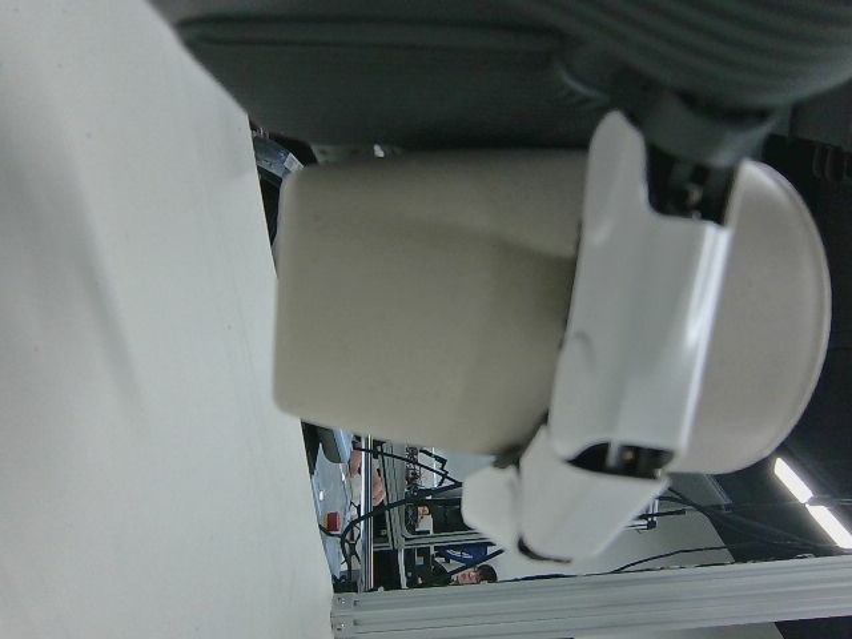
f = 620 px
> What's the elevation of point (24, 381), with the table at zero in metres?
0.00 m
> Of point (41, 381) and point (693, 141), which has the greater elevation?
point (693, 141)
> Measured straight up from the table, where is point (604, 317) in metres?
0.16 m
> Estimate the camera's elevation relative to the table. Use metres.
0.14 m
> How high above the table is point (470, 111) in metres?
0.15 m
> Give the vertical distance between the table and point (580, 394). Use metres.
0.16 m
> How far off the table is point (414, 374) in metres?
0.14 m
